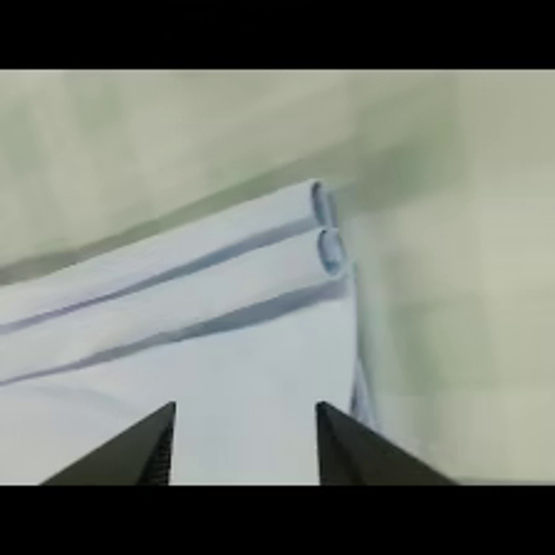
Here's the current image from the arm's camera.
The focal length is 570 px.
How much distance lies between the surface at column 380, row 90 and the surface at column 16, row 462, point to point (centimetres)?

40.9 cm

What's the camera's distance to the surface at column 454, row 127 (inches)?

7.8 in

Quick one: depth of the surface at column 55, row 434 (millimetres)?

423 mm

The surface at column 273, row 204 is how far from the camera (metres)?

0.248 m

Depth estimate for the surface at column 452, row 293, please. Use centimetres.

21.9 cm

